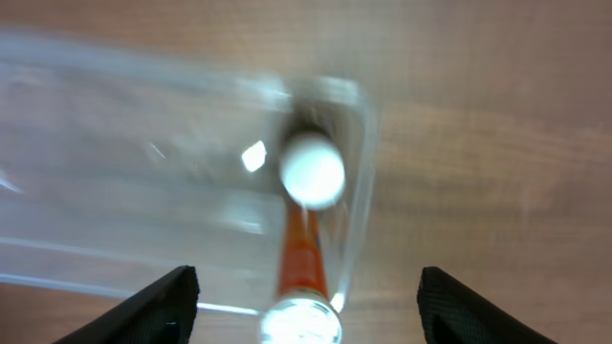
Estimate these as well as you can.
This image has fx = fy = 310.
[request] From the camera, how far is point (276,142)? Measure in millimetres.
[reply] Around 253 mm
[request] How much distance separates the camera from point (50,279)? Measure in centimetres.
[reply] Around 27.9 cm
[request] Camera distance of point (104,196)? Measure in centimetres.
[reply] Around 26.3 cm
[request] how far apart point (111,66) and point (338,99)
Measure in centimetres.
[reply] Around 18.0 cm
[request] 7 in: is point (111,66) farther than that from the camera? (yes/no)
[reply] Yes
